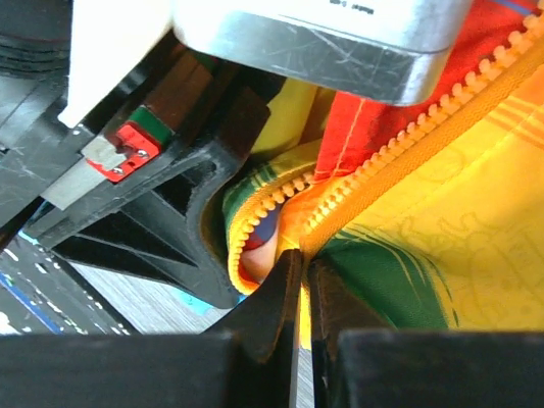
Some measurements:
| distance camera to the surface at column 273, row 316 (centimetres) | 8.8 |
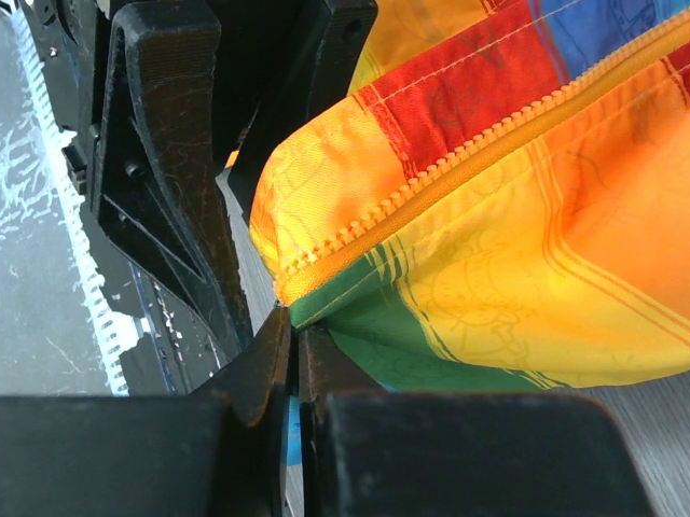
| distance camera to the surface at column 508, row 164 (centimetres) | 13.6 |
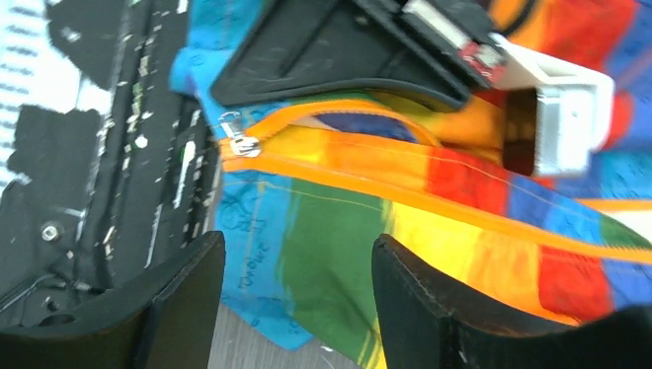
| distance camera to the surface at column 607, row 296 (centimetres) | 28.0 |
